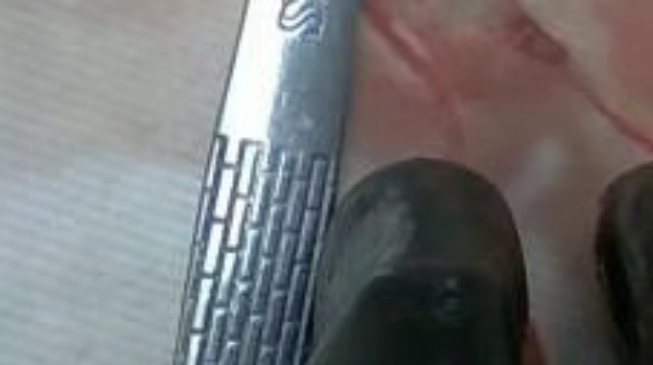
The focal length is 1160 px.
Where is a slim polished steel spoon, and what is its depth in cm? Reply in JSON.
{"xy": [266, 199], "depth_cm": 10.8}
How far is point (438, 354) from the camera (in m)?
0.075
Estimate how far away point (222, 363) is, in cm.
10.2
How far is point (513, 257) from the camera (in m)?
0.098
